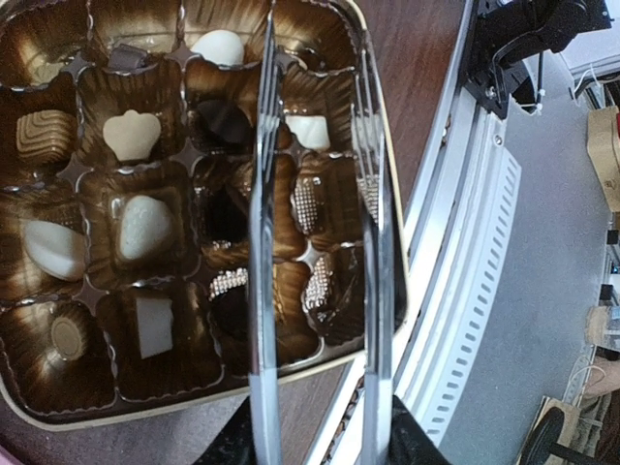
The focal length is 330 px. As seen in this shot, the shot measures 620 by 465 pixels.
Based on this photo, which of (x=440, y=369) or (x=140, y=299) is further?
(x=440, y=369)

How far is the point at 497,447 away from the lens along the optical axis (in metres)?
0.282

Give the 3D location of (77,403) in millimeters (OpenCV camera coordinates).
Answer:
(-93, 62, 90)

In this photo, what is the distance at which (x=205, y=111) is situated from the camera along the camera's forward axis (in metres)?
0.142

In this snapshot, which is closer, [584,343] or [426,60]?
[426,60]

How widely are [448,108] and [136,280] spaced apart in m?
0.260

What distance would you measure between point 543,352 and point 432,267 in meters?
0.241

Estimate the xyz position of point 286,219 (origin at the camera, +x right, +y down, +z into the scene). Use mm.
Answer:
(-14, -9, 134)

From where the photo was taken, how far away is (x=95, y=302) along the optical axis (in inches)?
3.59

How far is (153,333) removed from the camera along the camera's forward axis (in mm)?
122

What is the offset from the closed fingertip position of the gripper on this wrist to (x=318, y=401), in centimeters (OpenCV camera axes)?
(-0.2, 4.9, 9.8)

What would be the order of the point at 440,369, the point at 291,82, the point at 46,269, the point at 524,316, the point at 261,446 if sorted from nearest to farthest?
the point at 261,446 → the point at 46,269 → the point at 291,82 → the point at 440,369 → the point at 524,316

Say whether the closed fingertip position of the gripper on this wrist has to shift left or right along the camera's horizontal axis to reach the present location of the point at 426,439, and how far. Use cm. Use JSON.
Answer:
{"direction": "right", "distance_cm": 2.5}

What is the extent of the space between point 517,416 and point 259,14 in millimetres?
446

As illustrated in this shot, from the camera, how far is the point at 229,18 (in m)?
0.133

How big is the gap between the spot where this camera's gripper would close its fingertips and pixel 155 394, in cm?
6.3

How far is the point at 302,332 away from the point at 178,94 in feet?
0.372

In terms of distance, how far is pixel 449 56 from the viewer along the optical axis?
9.96 inches

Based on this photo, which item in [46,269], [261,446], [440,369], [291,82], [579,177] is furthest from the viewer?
[579,177]

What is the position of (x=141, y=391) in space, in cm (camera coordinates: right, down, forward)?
(-6.7, 5.7, 10.3)

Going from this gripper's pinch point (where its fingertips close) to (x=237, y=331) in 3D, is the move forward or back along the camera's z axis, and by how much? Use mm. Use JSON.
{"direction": "forward", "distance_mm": 62}

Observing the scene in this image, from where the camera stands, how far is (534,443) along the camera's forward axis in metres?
0.302

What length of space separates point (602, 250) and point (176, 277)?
0.655 m

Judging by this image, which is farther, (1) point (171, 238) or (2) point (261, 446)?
(1) point (171, 238)

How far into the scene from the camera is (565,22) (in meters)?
0.180

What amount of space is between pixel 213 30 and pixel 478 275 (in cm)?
26.2

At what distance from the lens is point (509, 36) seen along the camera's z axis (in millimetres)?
238
